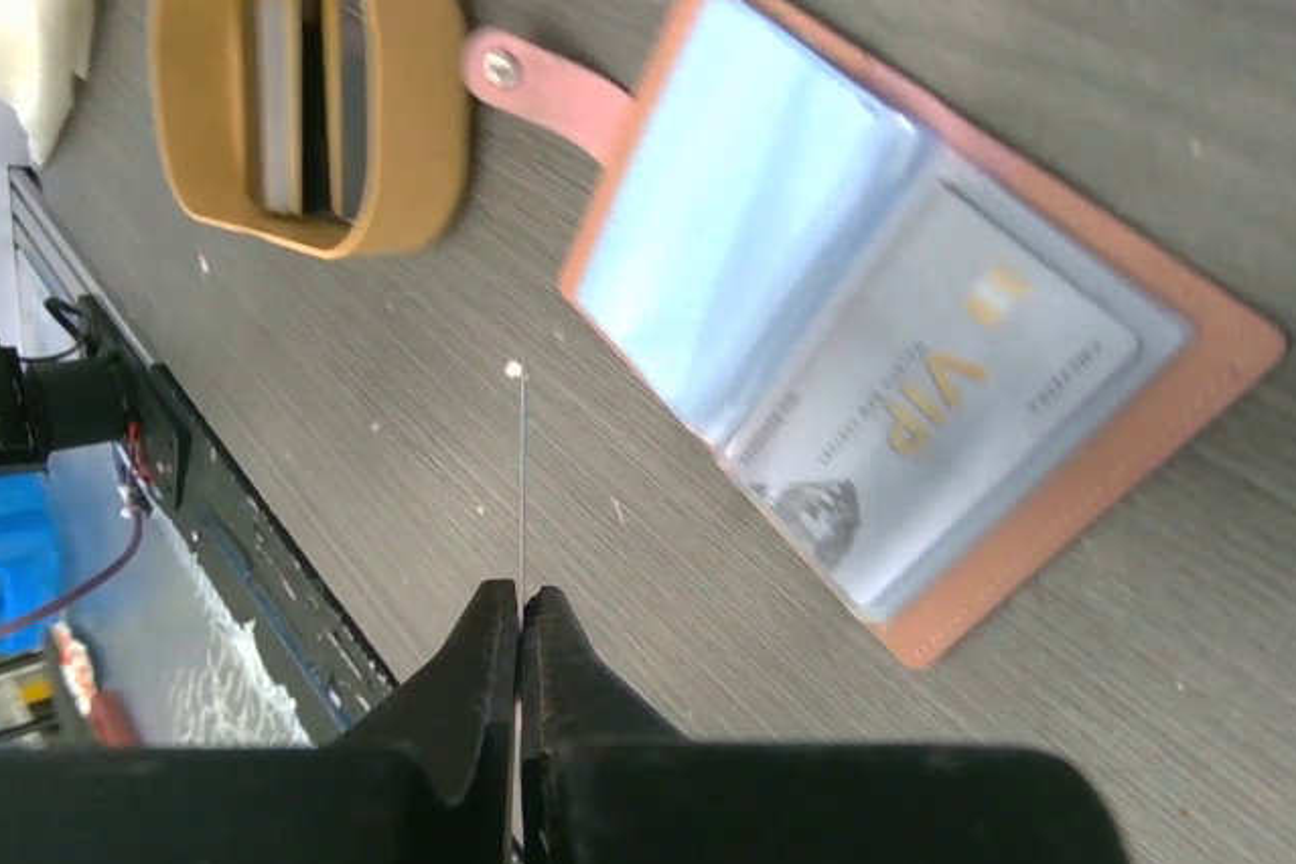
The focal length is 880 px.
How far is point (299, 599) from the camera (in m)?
0.507
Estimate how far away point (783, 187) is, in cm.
21.0
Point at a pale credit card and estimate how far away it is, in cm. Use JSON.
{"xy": [966, 349], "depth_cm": 18.5}
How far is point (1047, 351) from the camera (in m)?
0.174
